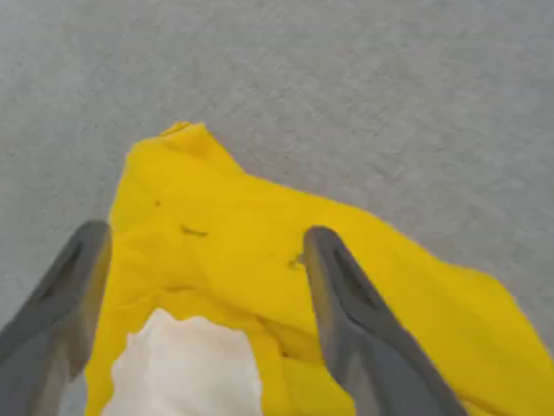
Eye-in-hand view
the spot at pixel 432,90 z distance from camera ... 8 inches
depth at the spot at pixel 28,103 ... 10 inches
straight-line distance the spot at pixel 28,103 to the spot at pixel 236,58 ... 5 inches
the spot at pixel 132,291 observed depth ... 7 inches
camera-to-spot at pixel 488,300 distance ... 6 inches
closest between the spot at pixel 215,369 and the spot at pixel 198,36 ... The spot at pixel 215,369
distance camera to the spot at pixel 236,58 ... 9 inches
